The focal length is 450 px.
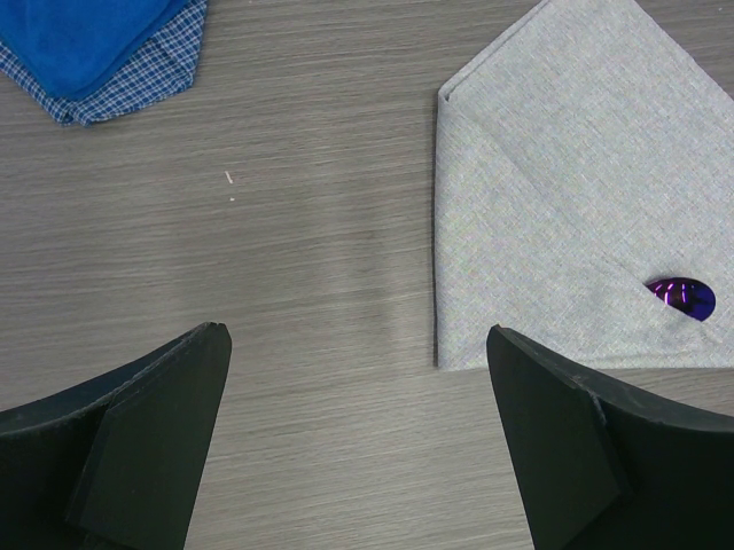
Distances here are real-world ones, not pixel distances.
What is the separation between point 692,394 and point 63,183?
529mm

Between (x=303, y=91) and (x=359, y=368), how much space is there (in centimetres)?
22.5

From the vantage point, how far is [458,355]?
0.342 meters

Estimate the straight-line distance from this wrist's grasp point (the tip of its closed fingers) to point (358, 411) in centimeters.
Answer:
21.7

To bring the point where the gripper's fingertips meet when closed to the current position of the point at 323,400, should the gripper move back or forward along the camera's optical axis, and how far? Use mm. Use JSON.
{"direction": "forward", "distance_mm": 198}

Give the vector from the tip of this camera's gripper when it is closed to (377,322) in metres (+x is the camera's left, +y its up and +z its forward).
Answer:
(-0.011, -0.017, 0.204)

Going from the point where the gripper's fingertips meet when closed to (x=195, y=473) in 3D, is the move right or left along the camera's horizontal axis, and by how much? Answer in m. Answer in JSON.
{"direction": "left", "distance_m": 0.043}

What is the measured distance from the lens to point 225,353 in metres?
0.145

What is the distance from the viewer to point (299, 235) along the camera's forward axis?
0.354m

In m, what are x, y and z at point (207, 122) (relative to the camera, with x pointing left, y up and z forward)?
(0.127, 0.123, 0.354)

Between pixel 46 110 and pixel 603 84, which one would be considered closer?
pixel 46 110

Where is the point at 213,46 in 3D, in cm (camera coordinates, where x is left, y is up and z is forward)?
(12.4, 18.5, 35.7)

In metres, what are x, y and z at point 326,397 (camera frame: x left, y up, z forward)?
(0.032, -0.092, 0.348)

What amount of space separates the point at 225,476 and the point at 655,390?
1.147 feet

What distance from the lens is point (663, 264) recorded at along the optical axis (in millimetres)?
368

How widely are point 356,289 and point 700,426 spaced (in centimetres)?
29.6

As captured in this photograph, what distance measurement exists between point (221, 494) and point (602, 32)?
0.485 m

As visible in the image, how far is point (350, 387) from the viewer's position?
1.146 feet

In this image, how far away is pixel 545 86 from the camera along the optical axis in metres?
0.371

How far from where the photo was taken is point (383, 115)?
0.363 meters

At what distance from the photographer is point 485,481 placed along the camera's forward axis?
35.1 cm

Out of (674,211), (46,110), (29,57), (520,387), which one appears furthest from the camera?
(674,211)

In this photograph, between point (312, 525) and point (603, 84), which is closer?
point (312, 525)

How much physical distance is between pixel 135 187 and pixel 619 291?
39.2 cm

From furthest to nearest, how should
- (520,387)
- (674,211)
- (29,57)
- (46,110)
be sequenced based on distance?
(674,211) → (46,110) → (29,57) → (520,387)

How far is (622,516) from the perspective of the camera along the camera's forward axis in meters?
0.073

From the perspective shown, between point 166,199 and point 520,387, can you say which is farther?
point 166,199
